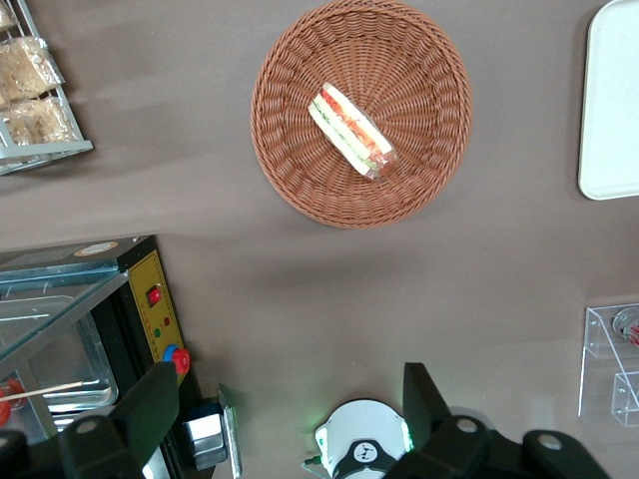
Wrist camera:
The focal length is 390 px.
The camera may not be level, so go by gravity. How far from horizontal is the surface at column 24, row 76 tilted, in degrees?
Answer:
9
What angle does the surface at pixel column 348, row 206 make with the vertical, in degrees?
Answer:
41
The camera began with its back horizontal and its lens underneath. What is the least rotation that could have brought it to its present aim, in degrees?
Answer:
18
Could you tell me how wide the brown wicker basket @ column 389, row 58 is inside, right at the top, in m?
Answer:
0.28
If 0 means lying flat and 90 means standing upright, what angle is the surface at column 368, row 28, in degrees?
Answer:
62
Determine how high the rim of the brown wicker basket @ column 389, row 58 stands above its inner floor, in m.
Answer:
0.04
